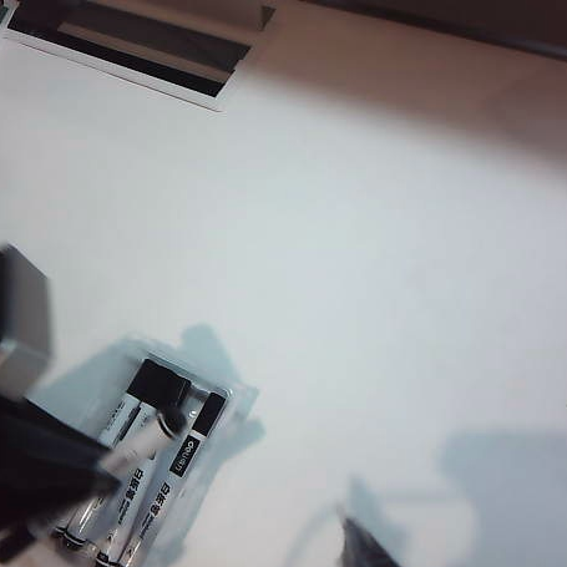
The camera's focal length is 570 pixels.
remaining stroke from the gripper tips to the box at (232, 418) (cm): 25.4
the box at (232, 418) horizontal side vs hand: right
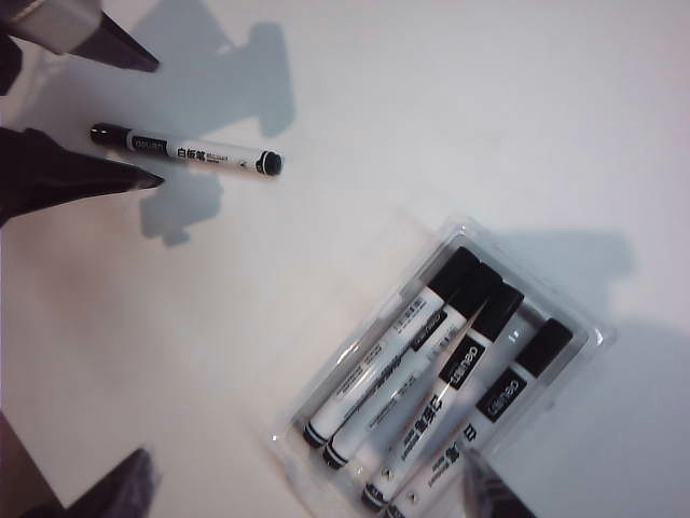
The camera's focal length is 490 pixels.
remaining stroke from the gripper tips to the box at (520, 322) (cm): 15.6
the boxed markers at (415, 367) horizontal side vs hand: right
